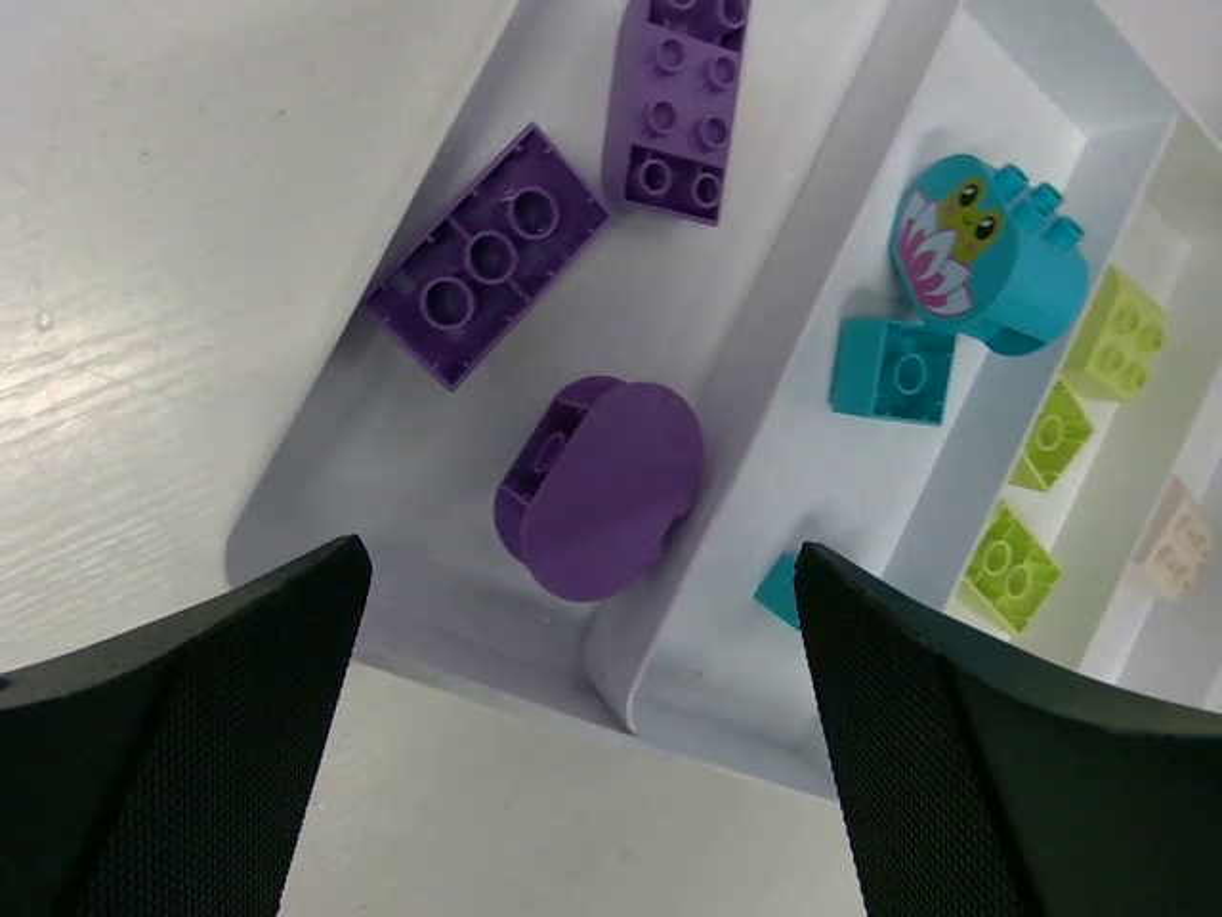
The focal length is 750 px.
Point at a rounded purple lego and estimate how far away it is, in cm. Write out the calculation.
Pixel: (596, 488)
Edge pixels: (541, 584), (663, 388)
Span in pixels = √((663 - 541)² + (584 - 388)²) = 231 px
Actual span ≈ 6.0 cm
Depth = focal length · actual span / span in pixels = 750 · 6.0 / 231 = 19.5 cm
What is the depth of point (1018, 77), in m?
0.259
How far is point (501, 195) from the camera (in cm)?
18.4
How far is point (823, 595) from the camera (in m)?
0.131
